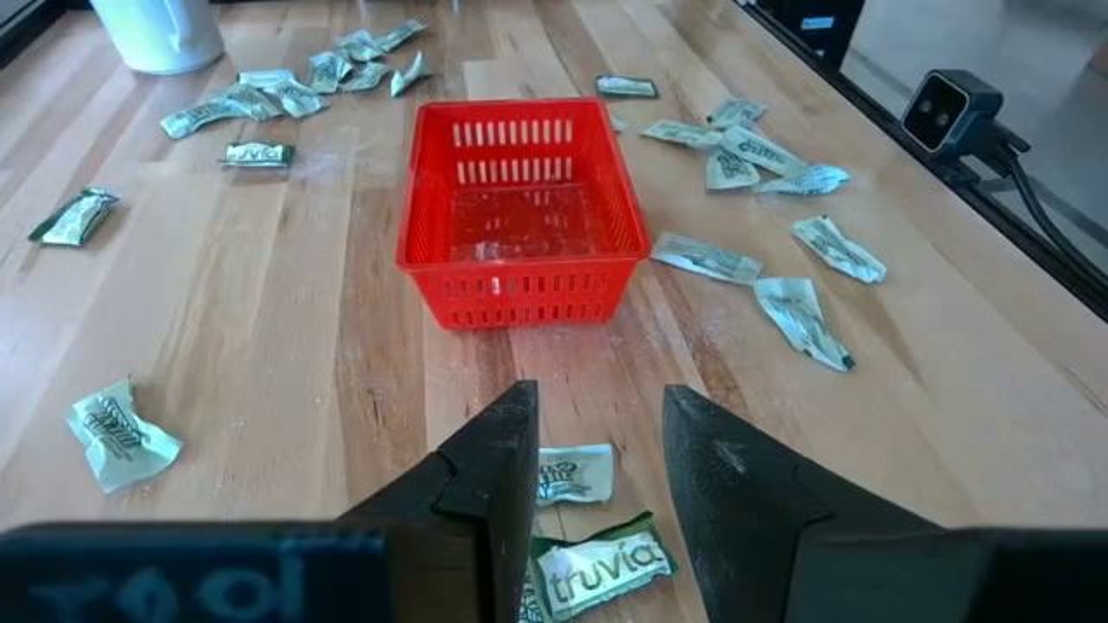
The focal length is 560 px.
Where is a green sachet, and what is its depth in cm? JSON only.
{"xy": [78, 217], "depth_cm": 34.7}
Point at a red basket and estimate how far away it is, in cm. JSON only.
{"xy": [521, 187], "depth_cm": 37.5}
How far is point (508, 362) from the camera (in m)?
0.28
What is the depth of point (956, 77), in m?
0.38
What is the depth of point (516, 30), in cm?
57.3
